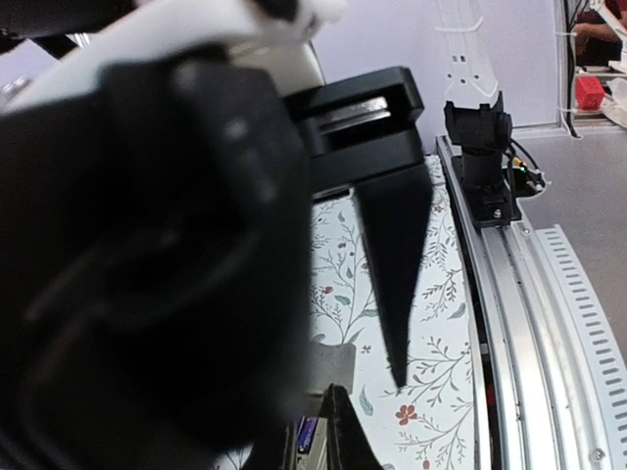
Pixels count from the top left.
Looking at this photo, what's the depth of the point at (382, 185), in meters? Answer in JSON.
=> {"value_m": 0.082}
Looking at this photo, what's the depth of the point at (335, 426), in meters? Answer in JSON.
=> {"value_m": 0.070}
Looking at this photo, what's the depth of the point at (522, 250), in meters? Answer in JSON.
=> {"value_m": 0.340}
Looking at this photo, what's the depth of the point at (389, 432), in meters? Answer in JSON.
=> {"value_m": 0.236}
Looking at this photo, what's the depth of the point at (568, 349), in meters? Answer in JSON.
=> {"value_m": 0.229}
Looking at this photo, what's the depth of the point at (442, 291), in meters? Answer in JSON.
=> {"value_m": 0.339}
